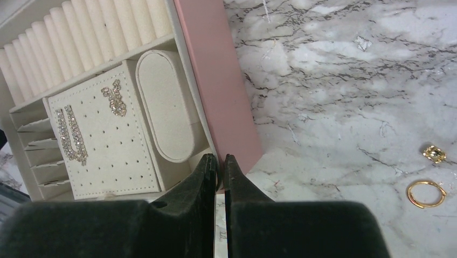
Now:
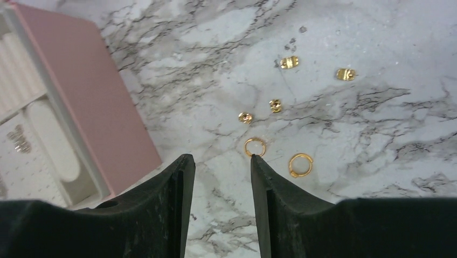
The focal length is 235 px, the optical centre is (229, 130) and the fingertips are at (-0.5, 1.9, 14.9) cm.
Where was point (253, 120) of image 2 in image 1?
[444, 160]
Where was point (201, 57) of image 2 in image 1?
[401, 54]
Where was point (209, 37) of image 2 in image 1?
[429, 30]
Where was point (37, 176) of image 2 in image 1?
[127, 146]
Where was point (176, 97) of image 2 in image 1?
[335, 97]
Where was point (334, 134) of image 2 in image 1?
out of view
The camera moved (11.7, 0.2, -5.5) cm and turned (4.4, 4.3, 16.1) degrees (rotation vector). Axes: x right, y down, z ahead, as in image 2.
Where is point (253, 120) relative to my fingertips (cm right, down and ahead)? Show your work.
Match in image 1: (444, 160)
Lens distortion: small
Without the rotation = (444, 160) rotated by (-4.4, -4.3, -16.1) degrees = (417, 121)
Shift in x = 417 − 253 = 164 px
Pixels from centre = 417 − 229 = 188 px
Depth = (focal length × move right − pixels from centre × move ahead) ÷ shift = (235 × 11.7 − 188 × (-5.5)) ÷ 164 = (2749.5 − (-1034)) ÷ 164 = 3783.5 ÷ 164 = 23.1 cm
Right of the camera = (x − centre x) × depth ÷ focal length = (253 − 229) × 23.1 ÷ 235 = 2.4 cm
Down from the camera = (y − centre y) × depth ÷ focal length = (120 − 130) × 23.1 ÷ 235 = -1.0 cm
Offset = (right, down, depth) − fingertips = (2.4, -1.0, 23.1) − (-0.5, 1.9, 14.9) = (2.9, -2.9, 8.2) cm
If I closed now, would that point be between the fingertips? no
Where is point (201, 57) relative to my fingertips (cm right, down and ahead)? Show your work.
Match in image 1: (401, 54)
Lens distortion: small
Without the rotation = (401, 54) rotated by (-4.4, -4.3, -16.1) degrees = (348, 37)
Shift in x = 348 − 201 = 147 px
Pixels from centre = 348 − 229 = 119 px
Depth = (focal length × move right − pixels from centre × move ahead) ÷ shift = (235 × 11.7 − 119 × (-5.5)) ÷ 147 = (2749.5 − (-654.5)) ÷ 147 = 3404 ÷ 147 = 23.2 cm
Right of the camera = (x − centre x) × depth ÷ focal length = (201 − 229) × 23.2 ÷ 235 = -2.8 cm
Down from the camera = (y − centre y) × depth ÷ focal length = (57 − 130) × 23.2 ÷ 235 = -7.2 cm
Offset = (right, down, depth) − fingertips = (-2.8, -7.2, 23.2) − (-0.5, 1.9, 14.9) = (-2.3, -9.1, 8.3) cm
If I closed now, would that point be between the fingertips? no
